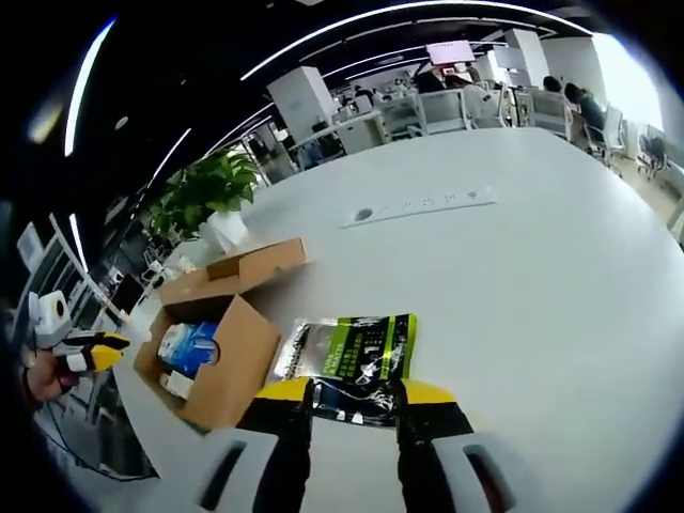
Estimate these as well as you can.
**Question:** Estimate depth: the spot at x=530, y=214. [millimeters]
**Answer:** 261 mm

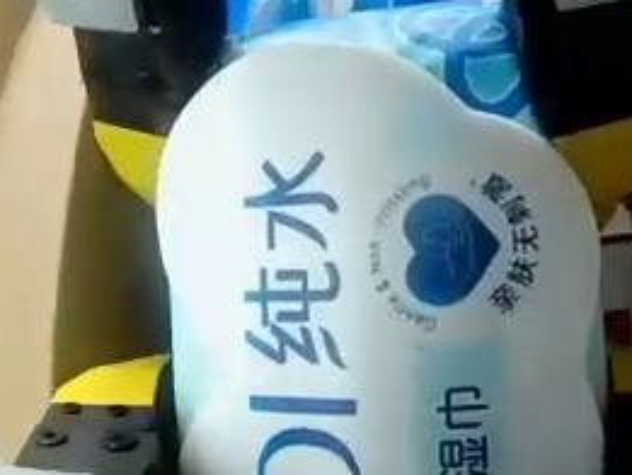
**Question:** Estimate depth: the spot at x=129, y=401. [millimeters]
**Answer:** 90 mm

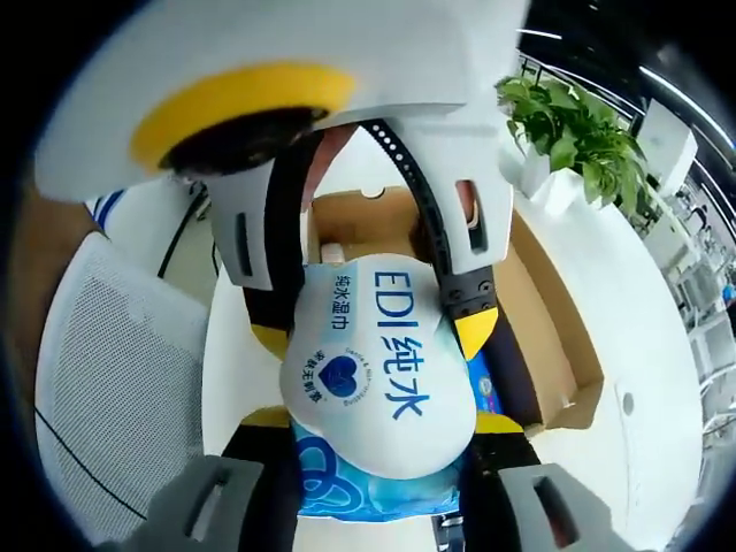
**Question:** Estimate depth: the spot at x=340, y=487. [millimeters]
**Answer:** 63 mm

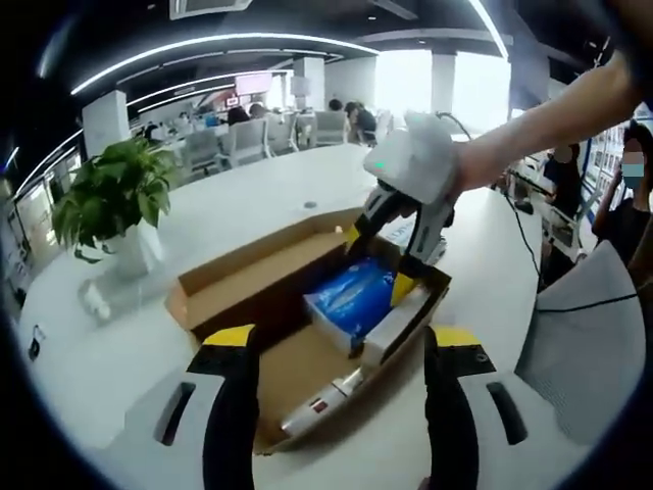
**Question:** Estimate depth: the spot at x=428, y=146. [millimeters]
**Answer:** 148 mm

